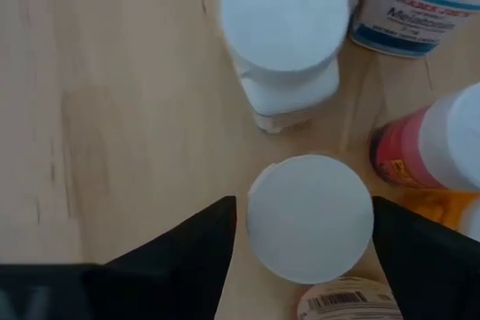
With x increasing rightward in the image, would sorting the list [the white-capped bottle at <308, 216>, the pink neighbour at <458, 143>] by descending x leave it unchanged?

no

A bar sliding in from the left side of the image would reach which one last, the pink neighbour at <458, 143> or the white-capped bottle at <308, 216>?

the pink neighbour

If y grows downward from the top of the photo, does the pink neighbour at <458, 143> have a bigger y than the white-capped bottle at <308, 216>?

no

